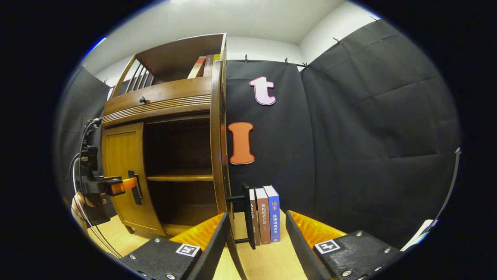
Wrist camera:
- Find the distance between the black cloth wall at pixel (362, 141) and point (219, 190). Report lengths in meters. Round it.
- 0.83 metres
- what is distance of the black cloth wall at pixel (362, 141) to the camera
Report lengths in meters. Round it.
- 0.60 metres
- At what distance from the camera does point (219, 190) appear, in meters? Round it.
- 0.14 metres
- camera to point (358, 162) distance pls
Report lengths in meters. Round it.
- 0.61 metres
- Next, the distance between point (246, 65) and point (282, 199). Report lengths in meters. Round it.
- 1.33 metres
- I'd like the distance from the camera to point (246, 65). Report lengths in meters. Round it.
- 1.12 metres
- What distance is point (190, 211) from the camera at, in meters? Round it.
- 0.68 metres
